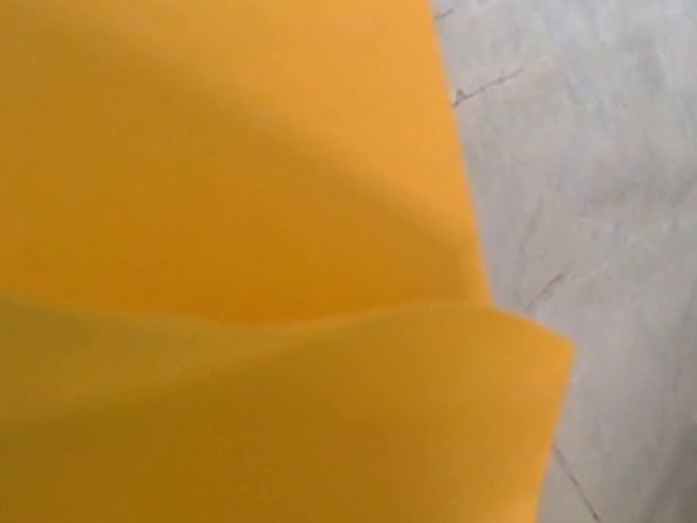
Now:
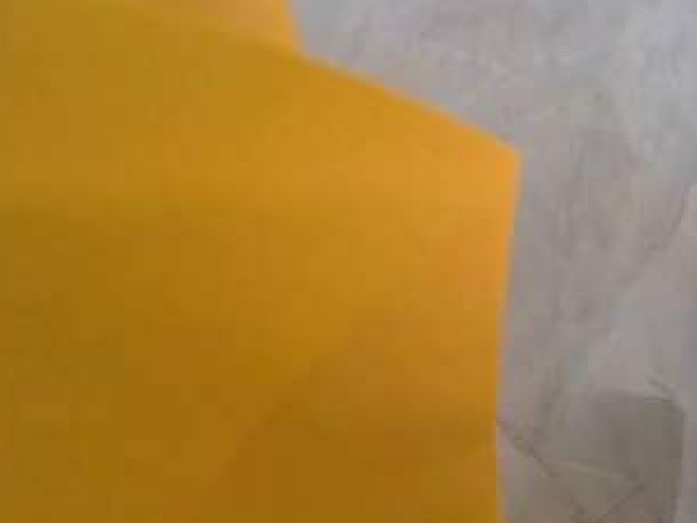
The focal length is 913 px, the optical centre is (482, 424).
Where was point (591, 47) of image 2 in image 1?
out of view
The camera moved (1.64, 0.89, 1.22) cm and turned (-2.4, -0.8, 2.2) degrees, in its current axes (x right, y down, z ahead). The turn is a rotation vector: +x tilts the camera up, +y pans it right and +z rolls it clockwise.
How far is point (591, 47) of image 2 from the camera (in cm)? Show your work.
Same point in image 1: out of view, so can't triangulate
Estimated depth ≈ 9.9 cm
